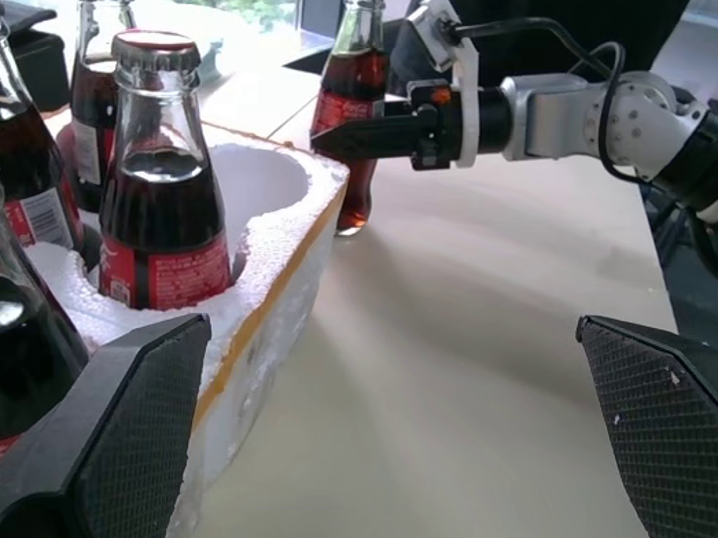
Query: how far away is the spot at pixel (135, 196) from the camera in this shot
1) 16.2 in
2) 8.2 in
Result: 2) 8.2 in
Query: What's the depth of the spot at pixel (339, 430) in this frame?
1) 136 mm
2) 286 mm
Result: 2) 286 mm
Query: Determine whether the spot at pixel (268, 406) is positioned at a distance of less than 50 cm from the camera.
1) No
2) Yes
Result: 2) Yes
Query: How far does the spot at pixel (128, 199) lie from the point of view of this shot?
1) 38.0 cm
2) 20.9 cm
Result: 2) 20.9 cm
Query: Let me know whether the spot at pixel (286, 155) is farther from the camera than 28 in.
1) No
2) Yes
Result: 1) No
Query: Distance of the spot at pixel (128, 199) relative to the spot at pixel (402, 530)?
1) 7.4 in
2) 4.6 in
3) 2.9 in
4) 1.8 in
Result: 1) 7.4 in
